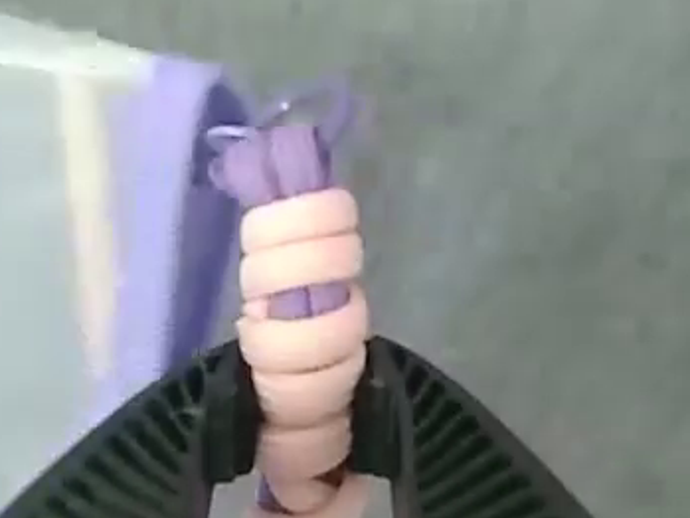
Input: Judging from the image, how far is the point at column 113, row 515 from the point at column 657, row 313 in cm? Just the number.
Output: 22.4
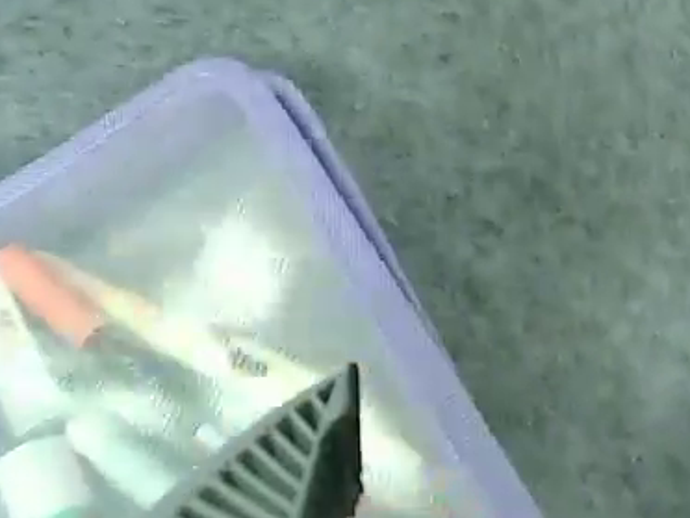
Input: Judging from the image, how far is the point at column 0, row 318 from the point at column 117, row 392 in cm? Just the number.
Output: 4.7
